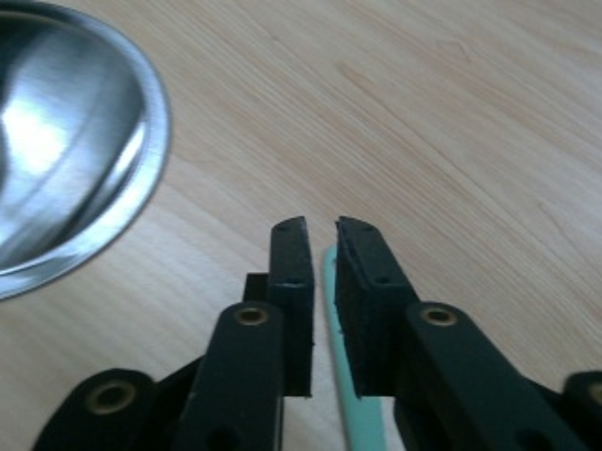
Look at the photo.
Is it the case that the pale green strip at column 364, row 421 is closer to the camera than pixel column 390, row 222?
Yes
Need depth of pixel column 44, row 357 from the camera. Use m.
0.133 m
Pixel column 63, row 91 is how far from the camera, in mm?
172 mm
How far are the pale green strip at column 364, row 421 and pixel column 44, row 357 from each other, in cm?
11.1 cm
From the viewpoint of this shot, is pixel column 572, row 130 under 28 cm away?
Yes
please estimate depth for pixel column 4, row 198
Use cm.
15.1 cm
